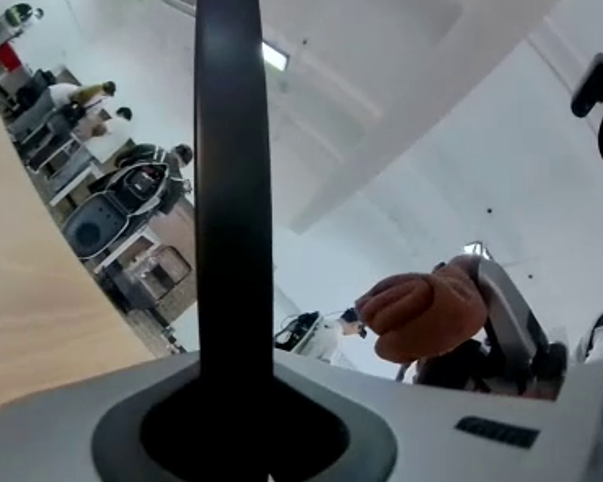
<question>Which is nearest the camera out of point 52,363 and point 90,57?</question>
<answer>point 52,363</answer>
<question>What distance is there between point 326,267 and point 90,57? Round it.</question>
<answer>636 centimetres</answer>
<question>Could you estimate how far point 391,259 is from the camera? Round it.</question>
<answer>388 centimetres</answer>
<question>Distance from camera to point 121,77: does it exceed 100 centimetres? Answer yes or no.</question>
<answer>yes</answer>
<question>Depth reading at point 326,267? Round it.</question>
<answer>359 centimetres</answer>
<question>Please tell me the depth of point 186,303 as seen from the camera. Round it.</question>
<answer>314 centimetres</answer>
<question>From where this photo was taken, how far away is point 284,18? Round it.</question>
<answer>241 centimetres</answer>
